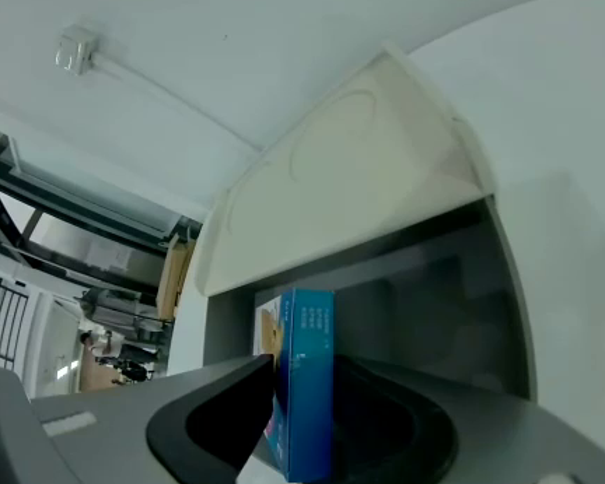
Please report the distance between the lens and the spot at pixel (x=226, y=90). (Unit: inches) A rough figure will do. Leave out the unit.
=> 15
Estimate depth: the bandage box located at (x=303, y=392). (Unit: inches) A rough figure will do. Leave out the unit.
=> 3
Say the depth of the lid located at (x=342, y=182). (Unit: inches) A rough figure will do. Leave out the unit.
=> 4
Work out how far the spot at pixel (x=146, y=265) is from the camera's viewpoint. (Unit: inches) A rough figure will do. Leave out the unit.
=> 94
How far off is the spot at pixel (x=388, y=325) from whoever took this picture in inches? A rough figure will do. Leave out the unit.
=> 5
